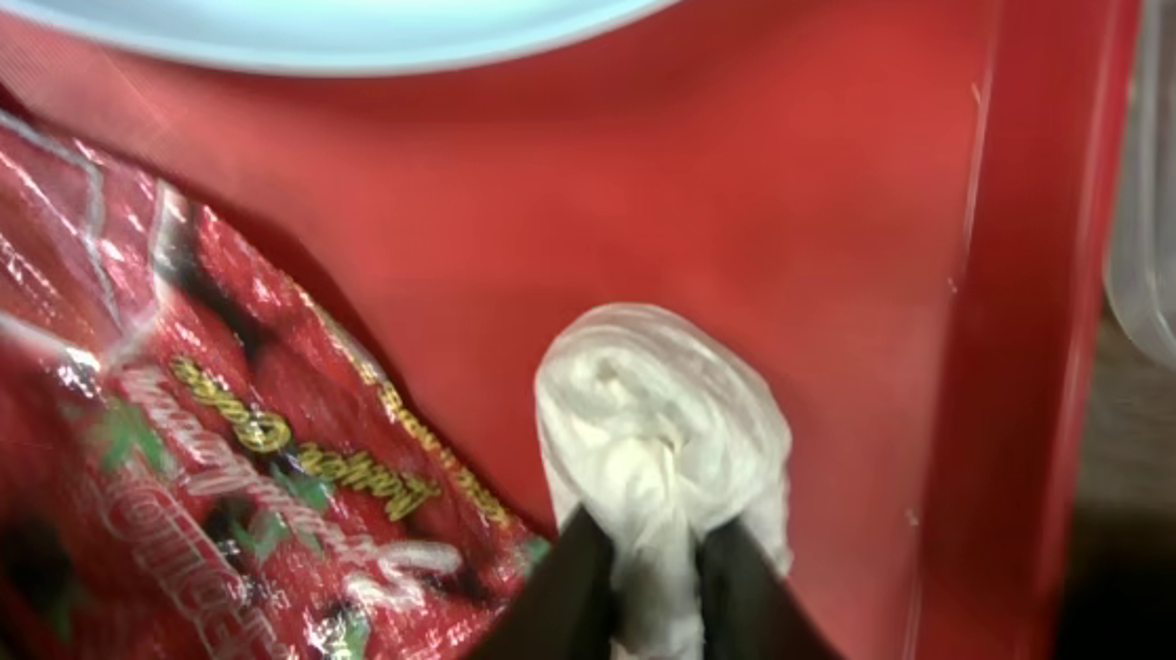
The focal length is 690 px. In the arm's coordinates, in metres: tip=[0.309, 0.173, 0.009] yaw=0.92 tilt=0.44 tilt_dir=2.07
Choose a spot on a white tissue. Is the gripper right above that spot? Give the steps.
White tissue: pixel (662, 426)
Going straight down, the gripper lands at: (651, 529)
Error right in the image ≈ 0.002 m
Error up in the image ≈ 0.014 m
Image right, in the arm's axes = (cos(yaw), sin(yaw)) = (cos(0.92), sin(0.92)) = (0.606, 0.796)
Image up, in the arm's axes = (-sin(yaw), cos(yaw)) = (-0.796, 0.606)
Move = error right · image right + error up · image up = 0.002 · (0.606, 0.796) + 0.014 · (-0.796, 0.606) = (-0.010, 0.010) m
New position = tip + move = (0.309, 0.173) + (-0.010, 0.010) = (0.299, 0.183) m
Length of the move = √((-0.010)² + 0.010²) = 0.014 m
Lined up (within 0.02 m)? 0.014 < 0.02, so yes
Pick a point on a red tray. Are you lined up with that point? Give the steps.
Red tray: pixel (808, 163)
Going straight down, the gripper lands at: (651, 529)
Error right in the image ≈ 0.029 m
Error up in the image ≈ 0.054 m
Image right, in the arm's axes = (cos(yaw), sin(yaw)) = (cos(0.92), sin(0.92)) = (0.606, 0.796)
Image up, in the arm's axes = (-sin(yaw), cos(yaw)) = (-0.796, 0.606)
Move = error right · image right + error up · image up = 0.029 · (0.606, 0.796) + 0.054 · (-0.796, 0.606) = (-0.025, 0.056) m
New position = tip + move = (0.309, 0.173) + (-0.025, 0.056) = (0.284, 0.229) m
Length of the move = √((-0.025)² + 0.056²) = 0.061 m
Lined up (within 0.02 m)? 0.061 ≥ 0.02, so no
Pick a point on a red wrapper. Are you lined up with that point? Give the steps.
Red wrapper: pixel (241, 513)
Going straight down, the gripper lands at: (651, 529)
Error right in the image ≈ -0.058 m
Error up in the image ≈ 0.000 m
Image right, in the arm's axes = (cos(yaw), sin(yaw)) = (cos(0.92), sin(0.92)) = (0.606, 0.796)
Image up, in the arm's axes = (-sin(yaw), cos(yaw)) = (-0.796, 0.606)
Move = error right · image right + error up · image up = -0.058 · (0.606, 0.796) + 0.000 · (-0.796, 0.606) = (-0.035, -0.046) m
New position = tip + move = (0.309, 0.173) + (-0.035, -0.046) = (0.274, 0.127) m
Length of the move = √((-0.035)² + (-0.046)²) = 0.058 m
Lined up (within 0.02 m)? 0.058 ≥ 0.02, so no
